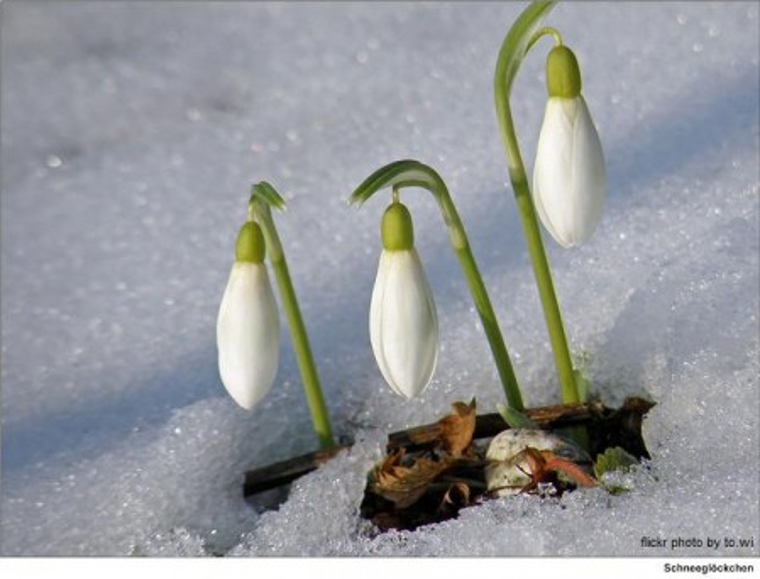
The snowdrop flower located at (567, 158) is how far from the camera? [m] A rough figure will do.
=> 0.32 metres
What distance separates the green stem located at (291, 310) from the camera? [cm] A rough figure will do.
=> 35 centimetres
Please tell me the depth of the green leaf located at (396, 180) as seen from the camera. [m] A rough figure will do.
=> 0.33 metres
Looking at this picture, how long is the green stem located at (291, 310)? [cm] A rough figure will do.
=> 4 centimetres
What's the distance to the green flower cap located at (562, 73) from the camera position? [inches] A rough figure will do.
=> 13 inches
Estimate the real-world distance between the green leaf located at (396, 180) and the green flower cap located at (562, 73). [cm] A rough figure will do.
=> 3 centimetres
